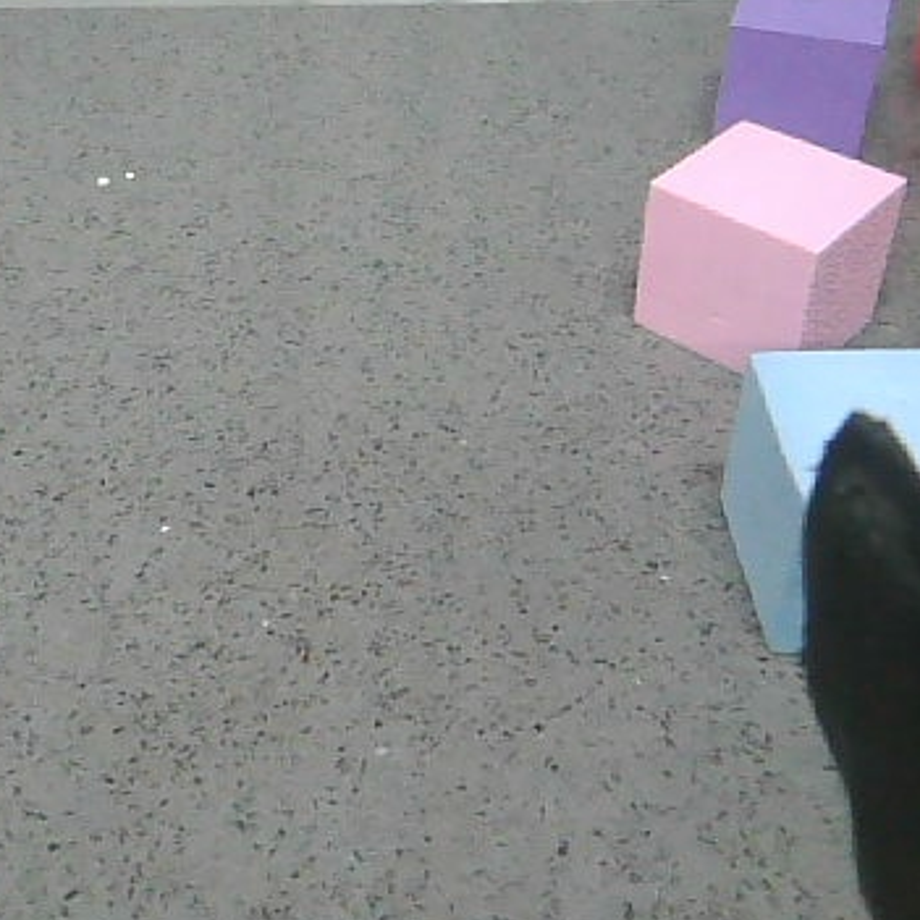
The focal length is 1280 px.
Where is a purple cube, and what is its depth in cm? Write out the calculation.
Location: (805, 48)
Endpoints: (729, 47), (876, 73)
Apparent size = √((876 − 729)² + (73 − 47)²) = 149 px
True size ≈ 5.9 cm
Depth = focal length × true size ÷ apparent size = 1280 × 5.9 ÷ 149 = 50.7 cm
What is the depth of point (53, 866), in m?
0.302
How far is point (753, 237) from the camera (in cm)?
41.3
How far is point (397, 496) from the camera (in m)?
0.398
